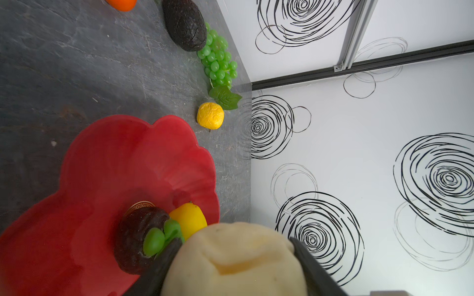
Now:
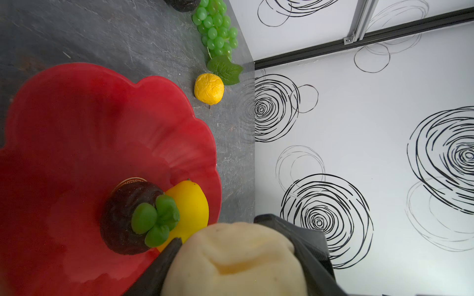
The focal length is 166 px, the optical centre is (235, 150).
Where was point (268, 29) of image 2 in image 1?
[265, 56]
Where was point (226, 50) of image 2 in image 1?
[226, 80]
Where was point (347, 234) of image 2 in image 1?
[340, 252]
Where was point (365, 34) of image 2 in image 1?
[353, 63]
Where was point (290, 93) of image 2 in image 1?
[285, 113]
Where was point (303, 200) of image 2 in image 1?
[297, 217]
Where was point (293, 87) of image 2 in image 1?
[287, 108]
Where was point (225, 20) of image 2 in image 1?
[226, 56]
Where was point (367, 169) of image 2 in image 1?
[357, 189]
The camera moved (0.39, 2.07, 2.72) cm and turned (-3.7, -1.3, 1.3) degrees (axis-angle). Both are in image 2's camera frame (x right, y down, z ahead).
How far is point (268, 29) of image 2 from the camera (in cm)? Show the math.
In image 1: (265, 56)
Lens distortion: small, but non-square pixels can throw off triangulation
Estimated depth ≈ 64.9 cm
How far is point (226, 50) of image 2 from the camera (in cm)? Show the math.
In image 1: (226, 80)
Lens distortion: small, but non-square pixels can throw off triangulation
Estimated depth ≈ 34.4 cm
